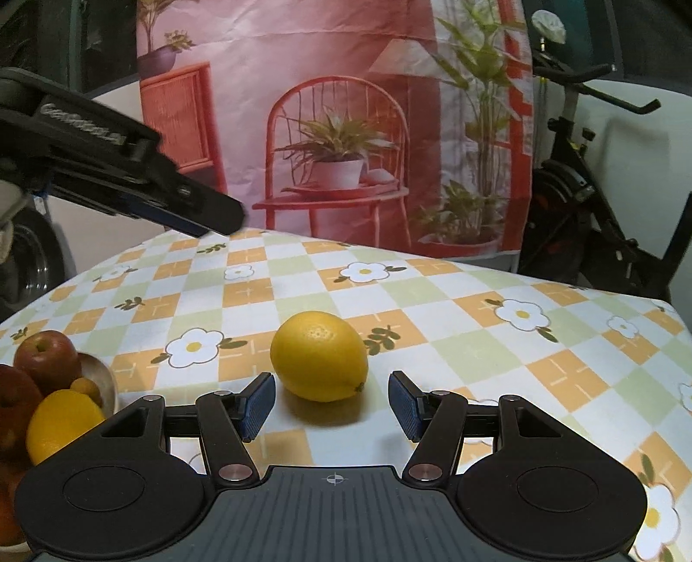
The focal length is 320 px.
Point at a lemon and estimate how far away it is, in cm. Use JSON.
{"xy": [318, 356], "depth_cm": 17.5}
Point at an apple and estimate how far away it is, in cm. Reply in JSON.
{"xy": [63, 365], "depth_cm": 17.6}
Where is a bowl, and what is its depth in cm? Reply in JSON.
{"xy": [94, 369], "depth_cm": 20.1}
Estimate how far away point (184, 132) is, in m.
0.697
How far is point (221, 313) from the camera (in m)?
0.304
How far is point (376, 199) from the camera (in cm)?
90.2
